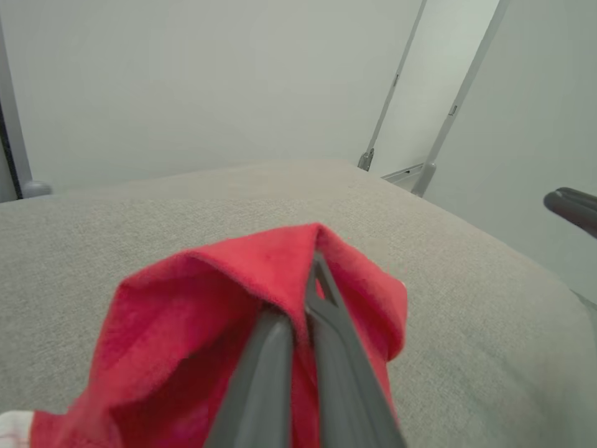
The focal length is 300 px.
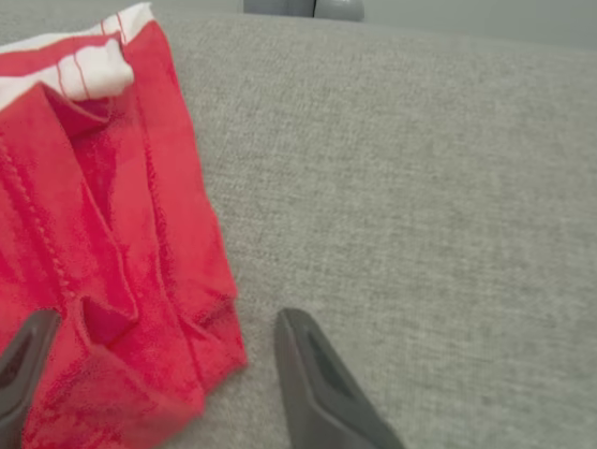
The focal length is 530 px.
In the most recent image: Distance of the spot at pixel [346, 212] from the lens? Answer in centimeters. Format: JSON {"value_cm": 12.4}
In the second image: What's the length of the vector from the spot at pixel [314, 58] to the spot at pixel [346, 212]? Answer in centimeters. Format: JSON {"value_cm": 7.1}
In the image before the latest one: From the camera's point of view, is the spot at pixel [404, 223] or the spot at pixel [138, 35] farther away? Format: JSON {"value": "spot at pixel [138, 35]"}
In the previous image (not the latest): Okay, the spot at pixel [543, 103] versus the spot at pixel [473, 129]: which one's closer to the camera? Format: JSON {"value": "spot at pixel [543, 103]"}
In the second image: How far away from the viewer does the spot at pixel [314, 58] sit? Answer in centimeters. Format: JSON {"value_cm": 17.6}
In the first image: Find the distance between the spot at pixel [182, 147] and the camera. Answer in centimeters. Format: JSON {"value_cm": 67.1}
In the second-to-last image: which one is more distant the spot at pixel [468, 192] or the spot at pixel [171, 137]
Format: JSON {"value": "spot at pixel [468, 192]"}
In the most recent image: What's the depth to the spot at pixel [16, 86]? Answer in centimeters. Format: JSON {"value_cm": 11.6}
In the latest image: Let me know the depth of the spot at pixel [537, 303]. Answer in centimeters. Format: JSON {"value_cm": 11.1}
